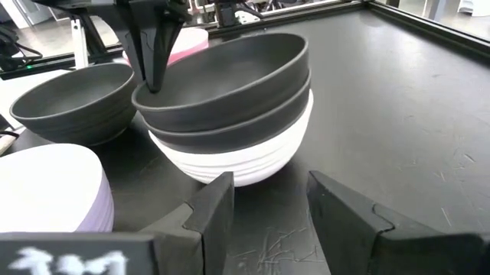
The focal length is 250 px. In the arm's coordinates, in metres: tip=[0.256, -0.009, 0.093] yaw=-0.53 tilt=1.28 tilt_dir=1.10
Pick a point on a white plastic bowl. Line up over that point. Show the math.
White plastic bowl: pixel (245, 161)
Spot straight below the gripper: below the image
Error right in the image ≈ -0.019 m
Error up in the image ≈ 0.058 m
Image right, in the arm's axes = (cos(yaw), sin(yaw)) = (cos(-0.53), sin(-0.53)) = (0.863, -0.506)
Image up, in the arm's axes = (-sin(yaw), cos(yaw)) = (0.506, 0.863)
Move = error right × image right + error up × image up = -0.019 × (0.863, -0.506) + 0.058 × (0.506, 0.863) = (0.013, 0.060) m
Goal = tip + move = (0.256, -0.009) + (0.013, 0.060) = (0.269, 0.051) m
Distance to move = √(0.013² + 0.060²) = 0.061 m
Lined up before the move (within 0.02 m)? 0.061 ≥ 0.02, so no
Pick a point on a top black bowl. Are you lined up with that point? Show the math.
Top black bowl: pixel (230, 72)
Spot straight below the gripper: below the image
Error right in the image ≈ -0.036 m
Error up in the image ≈ 0.202 m
Image right, in the arm's axes = (cos(yaw), sin(yaw)) = (cos(-0.53), sin(-0.53)) = (0.863, -0.506)
Image up, in the arm's axes = (-sin(yaw), cos(yaw)) = (0.506, 0.863)
Move = error right × image right + error up × image up = -0.036 × (0.863, -0.506) + 0.202 × (0.506, 0.863) = (0.071, 0.193) m
Goal = tip + move = (0.256, -0.009) + (0.071, 0.193) = (0.327, 0.184) m
Distance to move = √(0.071² + 0.193²) = 0.206 m
Lined up (within 0.02 m)? 0.206 ≥ 0.02, so no
